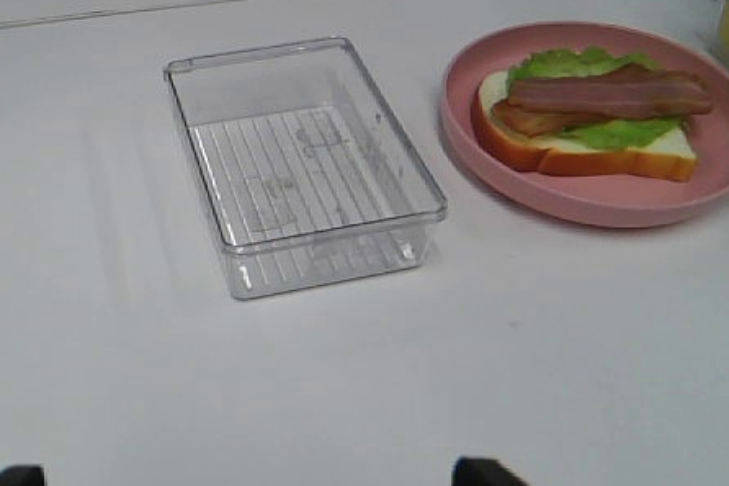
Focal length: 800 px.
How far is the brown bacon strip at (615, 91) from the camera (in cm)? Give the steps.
Actual size ≈ 13.4 cm
Opposite edges: (509, 91), (706, 91)
Size in pixels = 706 - 509 = 197 px
Distance from the camera = focal length * actual size / size in pixels = 800 * 13.4 / 197 = 54.4 cm
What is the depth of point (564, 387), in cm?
43.7
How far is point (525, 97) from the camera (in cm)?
54.0
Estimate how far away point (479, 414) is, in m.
0.426
